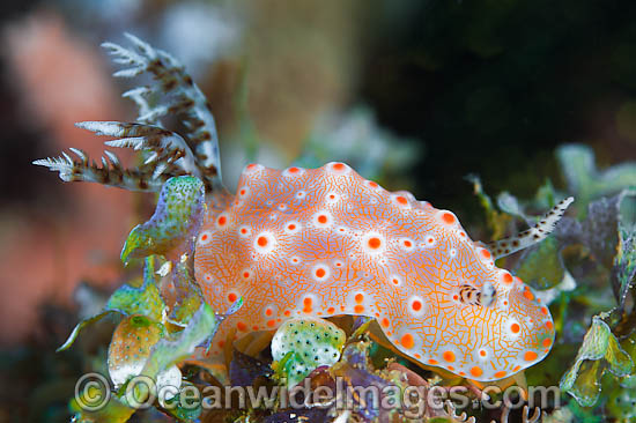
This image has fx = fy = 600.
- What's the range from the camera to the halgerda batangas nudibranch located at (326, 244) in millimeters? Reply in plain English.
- From the lens, the halgerda batangas nudibranch located at (326, 244) is about 39 mm away.
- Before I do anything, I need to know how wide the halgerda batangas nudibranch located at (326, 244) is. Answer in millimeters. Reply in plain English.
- The halgerda batangas nudibranch located at (326, 244) is approximately 15 mm in width.
